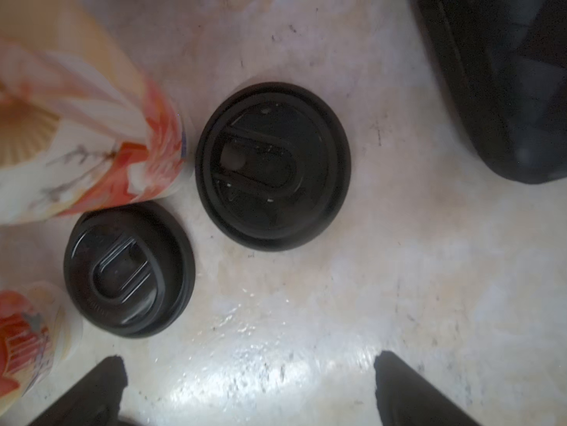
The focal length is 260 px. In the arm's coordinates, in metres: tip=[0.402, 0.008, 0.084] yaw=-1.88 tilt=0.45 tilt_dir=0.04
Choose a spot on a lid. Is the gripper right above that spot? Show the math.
Lid: pixel (273, 149)
Where the gripper would land: (266, 308)
Error right in the picture ≈ 0.005 m
Error up in the picture ≈ 0.088 m
Picture right, in the arm's axes = (cos(yaw), sin(yaw)) = (cos(-1.88), sin(-1.88)) = (-0.304, -0.953)
Picture up, in the arm's axes = (-sin(yaw), cos(yaw)) = (0.953, -0.304)
Move = error right × picture right + error up × picture up = 0.005 × (-0.304, -0.953) + 0.088 × (0.953, -0.304) = (0.082, -0.032) m
Goal = tip + move = (0.402, 0.008) + (0.082, -0.032) = (0.484, -0.024) m
Length of the move = √(0.082² + (-0.032)²) = 0.088 m
Lined up (within 0.02 m)? 0.088 ≥ 0.02, so no
